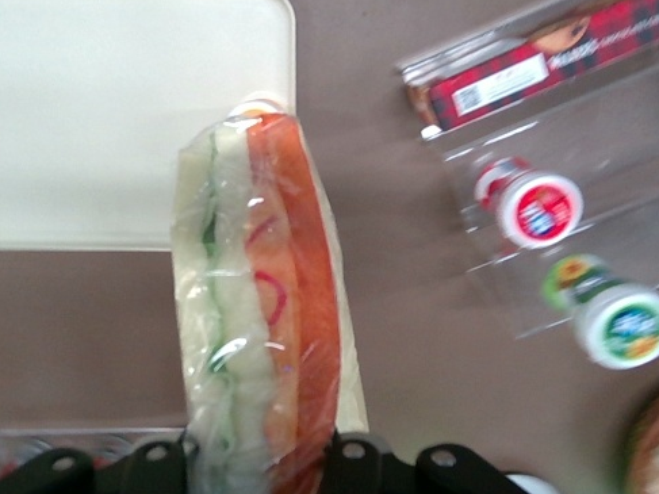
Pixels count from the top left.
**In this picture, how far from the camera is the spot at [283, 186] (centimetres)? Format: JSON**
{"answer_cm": 15.4}

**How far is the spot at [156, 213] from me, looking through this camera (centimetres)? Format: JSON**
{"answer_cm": 55.2}

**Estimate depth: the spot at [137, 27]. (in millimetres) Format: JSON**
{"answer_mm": 489}

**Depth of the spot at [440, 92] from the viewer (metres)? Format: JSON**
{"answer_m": 0.414}

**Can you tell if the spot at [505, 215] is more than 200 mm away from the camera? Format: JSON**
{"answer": true}

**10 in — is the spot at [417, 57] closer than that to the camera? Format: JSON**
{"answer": false}

